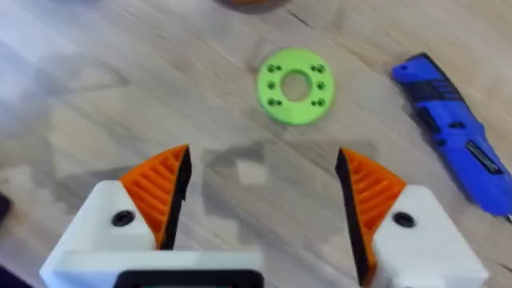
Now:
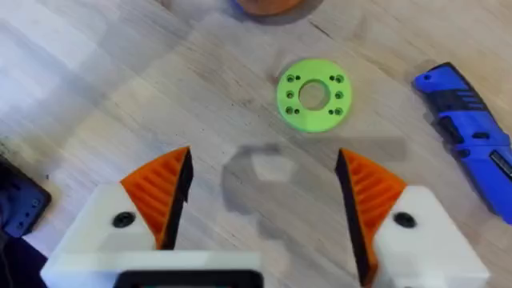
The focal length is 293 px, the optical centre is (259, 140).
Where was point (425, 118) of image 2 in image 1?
[403, 108]
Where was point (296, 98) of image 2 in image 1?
[278, 90]
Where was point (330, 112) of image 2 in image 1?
[313, 103]
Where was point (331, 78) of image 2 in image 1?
[312, 68]
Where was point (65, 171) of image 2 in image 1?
[28, 175]
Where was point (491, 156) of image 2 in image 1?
[467, 145]
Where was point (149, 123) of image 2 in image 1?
[122, 119]
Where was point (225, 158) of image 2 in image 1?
[205, 154]
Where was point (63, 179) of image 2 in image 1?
[27, 184]
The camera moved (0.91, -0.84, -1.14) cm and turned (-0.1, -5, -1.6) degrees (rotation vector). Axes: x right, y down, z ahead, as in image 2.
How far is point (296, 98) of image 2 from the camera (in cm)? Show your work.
In image 1: (278, 90)
Lens distortion: small
Corrected for the turn = (278, 90) rotated by (0.1, 5, 1.6) degrees = (305, 90)
Shift in x = 305 - 296 = 9 px, too small to triangulate
Depth by eye ≈ 34.8 cm
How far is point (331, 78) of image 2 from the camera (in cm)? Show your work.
In image 1: (312, 68)
Lens distortion: small
Corrected for the turn = (312, 68) rotated by (0.1, 5, 1.6) degrees = (341, 68)
Shift in x = 341 - 331 = 10 px
Pixels from centre = 341 - 259 = 82 px
Depth = (focal length * move right - pixels from centre * move ahead) / shift = (293 * 0.91 - 82 * (-1.14)) / 10 = (266.63 - (-93.48)) / 10 = 360.11 / 10 = 36.0 cm
